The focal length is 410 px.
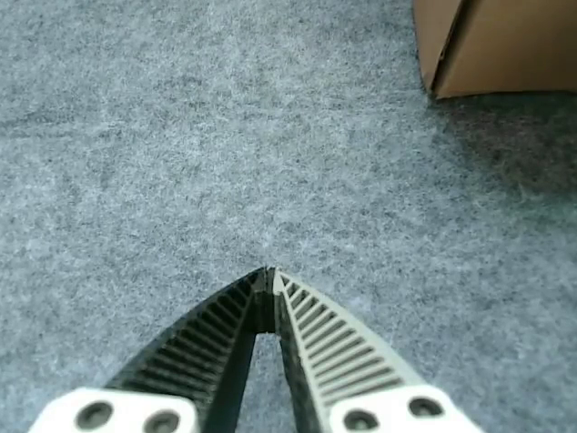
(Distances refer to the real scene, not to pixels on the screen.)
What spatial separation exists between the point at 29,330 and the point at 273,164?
0.344ft

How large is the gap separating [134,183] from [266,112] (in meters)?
0.056

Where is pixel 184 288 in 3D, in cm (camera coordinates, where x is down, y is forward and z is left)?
(2.5, 14.3, 3.6)

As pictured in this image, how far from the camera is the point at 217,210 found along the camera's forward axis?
0.484ft

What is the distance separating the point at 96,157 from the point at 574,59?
16.5cm

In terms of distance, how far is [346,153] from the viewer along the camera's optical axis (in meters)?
0.147

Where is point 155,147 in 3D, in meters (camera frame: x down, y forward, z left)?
(-0.026, 0.157, 0.051)

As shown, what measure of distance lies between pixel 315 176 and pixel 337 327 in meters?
0.063

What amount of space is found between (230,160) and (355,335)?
0.275 ft

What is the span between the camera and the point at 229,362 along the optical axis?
91 mm

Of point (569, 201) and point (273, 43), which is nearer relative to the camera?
point (569, 201)

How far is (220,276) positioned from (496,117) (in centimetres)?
11.1

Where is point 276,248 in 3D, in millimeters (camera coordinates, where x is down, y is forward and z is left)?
(11, 141, 4)

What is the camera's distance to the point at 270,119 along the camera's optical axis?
6.08 inches

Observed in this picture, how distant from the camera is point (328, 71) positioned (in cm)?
15.7

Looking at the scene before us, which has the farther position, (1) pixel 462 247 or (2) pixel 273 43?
(2) pixel 273 43

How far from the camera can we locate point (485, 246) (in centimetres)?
13.4

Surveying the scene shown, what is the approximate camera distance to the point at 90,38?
0.174 metres

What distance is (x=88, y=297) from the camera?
14.6cm

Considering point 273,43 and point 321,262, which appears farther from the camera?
point 273,43

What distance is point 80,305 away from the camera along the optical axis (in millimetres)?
146
